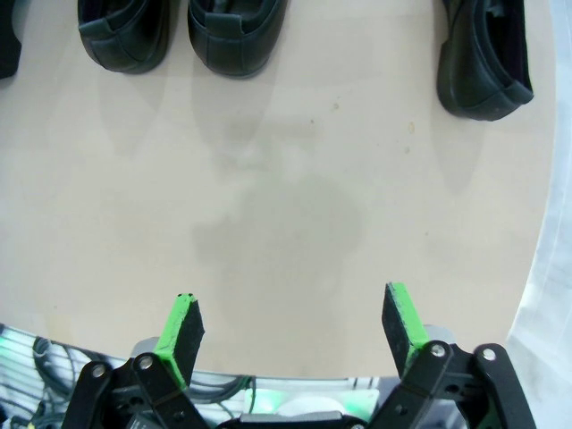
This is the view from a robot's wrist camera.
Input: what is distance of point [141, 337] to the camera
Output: about 31.9 cm
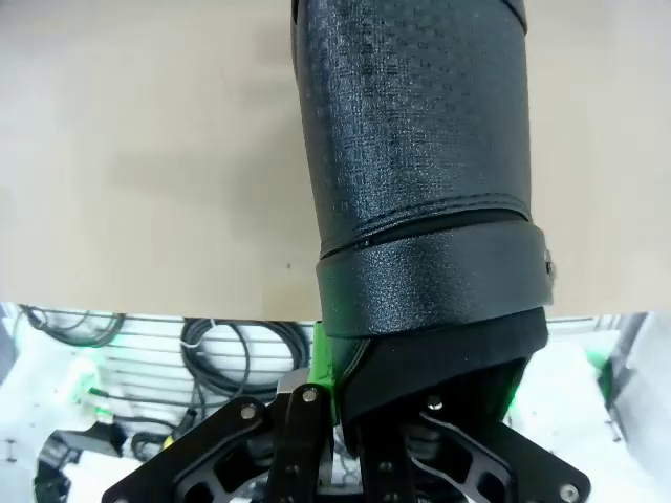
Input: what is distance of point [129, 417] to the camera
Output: about 57.8 cm
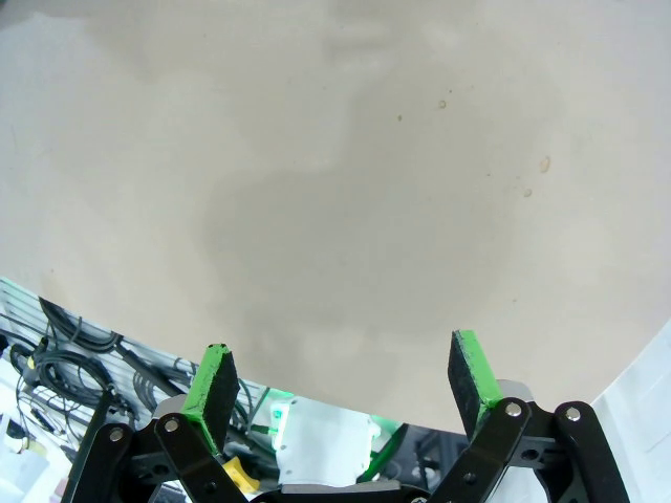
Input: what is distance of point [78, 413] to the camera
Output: about 71.7 cm
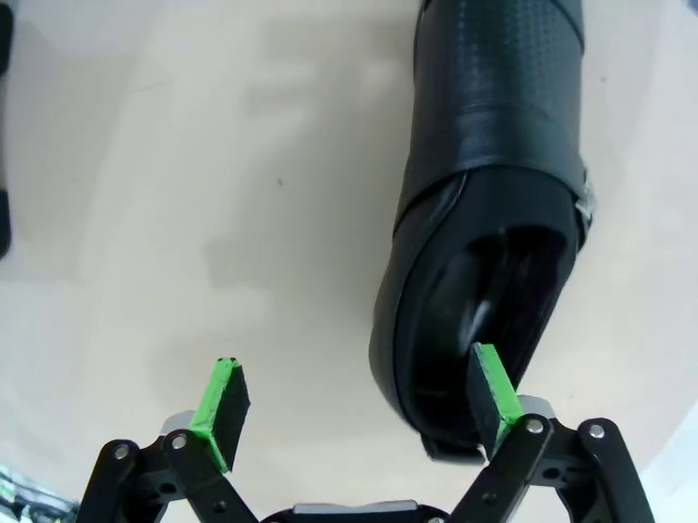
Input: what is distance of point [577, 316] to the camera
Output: about 23.9 cm
